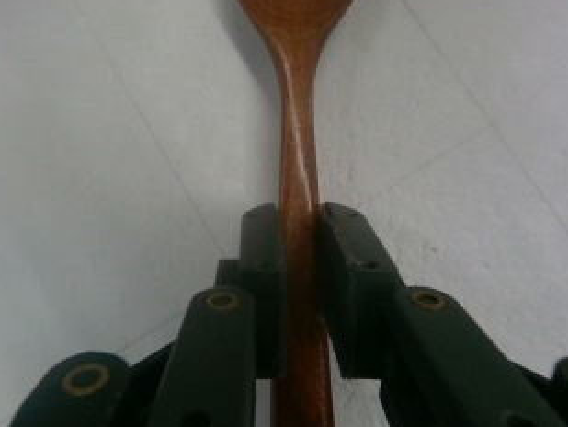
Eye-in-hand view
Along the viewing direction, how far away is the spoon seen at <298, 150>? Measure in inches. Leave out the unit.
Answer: 3.8
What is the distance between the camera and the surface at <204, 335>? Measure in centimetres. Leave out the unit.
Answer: 6.2
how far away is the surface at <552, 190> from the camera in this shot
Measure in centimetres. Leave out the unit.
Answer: 12.5
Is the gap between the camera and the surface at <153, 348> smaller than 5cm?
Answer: no
